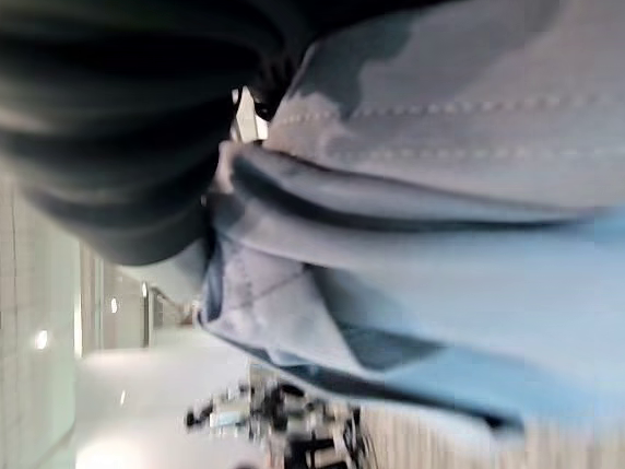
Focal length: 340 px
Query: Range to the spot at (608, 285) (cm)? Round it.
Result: 6 centimeters
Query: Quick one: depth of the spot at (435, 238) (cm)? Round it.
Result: 7 centimeters
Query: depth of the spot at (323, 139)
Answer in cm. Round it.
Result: 9 centimeters
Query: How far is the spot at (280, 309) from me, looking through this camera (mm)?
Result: 87 millimeters
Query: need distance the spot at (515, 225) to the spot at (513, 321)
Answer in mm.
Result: 20 millimeters
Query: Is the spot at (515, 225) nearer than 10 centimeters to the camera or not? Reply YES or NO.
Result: YES
